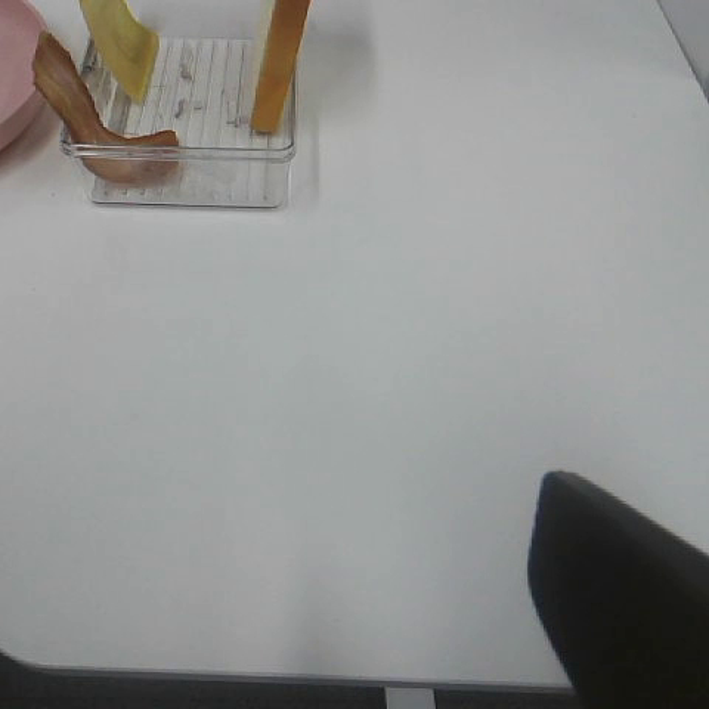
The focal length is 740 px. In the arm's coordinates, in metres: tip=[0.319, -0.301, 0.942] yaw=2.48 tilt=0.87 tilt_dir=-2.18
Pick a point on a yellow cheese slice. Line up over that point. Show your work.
Yellow cheese slice: at (127, 45)
Where the gripper would land: (276, 652)
Gap right in the picture ≈ -0.094 m
Gap up in the picture ≈ 0.377 m
Picture right, in the arm's axes = (cos(yaw), sin(yaw)) = (cos(2.48), sin(2.48)) = (-0.789, 0.614)
Picture up, in the arm's axes = (-sin(yaw), cos(yaw)) = (-0.614, -0.789)
Move = gap right × picture right + gap up × picture up = -0.094 × (-0.789, 0.614) + 0.377 × (-0.614, -0.789) = (-0.157, -0.355) m
Target = tip + move = (0.319, -0.301) + (-0.157, -0.355) = (0.162, -0.656) m
Length of the move = √((-0.157)² + (-0.355)²) = 0.388 m
Lined up already (within 0.02 m)? 0.388 ≥ 0.02, so no
